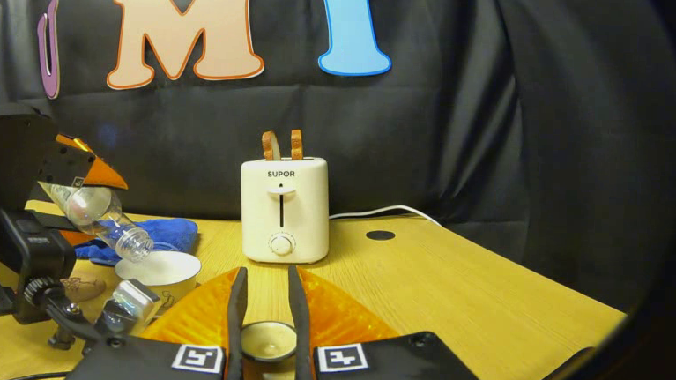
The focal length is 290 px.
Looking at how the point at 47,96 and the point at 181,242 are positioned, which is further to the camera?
the point at 47,96

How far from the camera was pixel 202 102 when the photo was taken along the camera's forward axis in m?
0.546

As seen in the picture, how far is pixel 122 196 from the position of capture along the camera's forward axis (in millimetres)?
593

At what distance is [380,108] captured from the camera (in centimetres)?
61.3

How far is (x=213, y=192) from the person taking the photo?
63.0cm

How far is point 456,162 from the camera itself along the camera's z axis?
0.654 m

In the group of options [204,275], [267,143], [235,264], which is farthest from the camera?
[267,143]

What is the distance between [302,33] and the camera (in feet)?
1.807

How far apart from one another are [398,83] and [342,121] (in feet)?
0.561

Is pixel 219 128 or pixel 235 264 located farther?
pixel 219 128

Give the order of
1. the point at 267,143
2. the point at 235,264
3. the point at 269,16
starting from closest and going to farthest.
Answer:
the point at 235,264 < the point at 267,143 < the point at 269,16

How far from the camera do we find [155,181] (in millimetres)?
593

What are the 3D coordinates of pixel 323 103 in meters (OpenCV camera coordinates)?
(-0.029, -0.218, 0.601)

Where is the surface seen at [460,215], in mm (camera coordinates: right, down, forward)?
(329, 86, 701)

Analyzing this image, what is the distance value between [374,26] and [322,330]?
695 millimetres

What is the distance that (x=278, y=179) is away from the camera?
1.249 feet

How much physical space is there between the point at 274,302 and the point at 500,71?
28.82 inches

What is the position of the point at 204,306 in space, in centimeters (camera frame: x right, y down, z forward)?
(-4.9, 5.5, 9.4)

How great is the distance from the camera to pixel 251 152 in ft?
1.996

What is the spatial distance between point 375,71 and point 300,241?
455mm

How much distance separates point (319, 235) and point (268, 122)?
335 mm

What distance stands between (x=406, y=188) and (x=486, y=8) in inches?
23.78

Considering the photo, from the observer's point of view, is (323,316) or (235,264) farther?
(235,264)
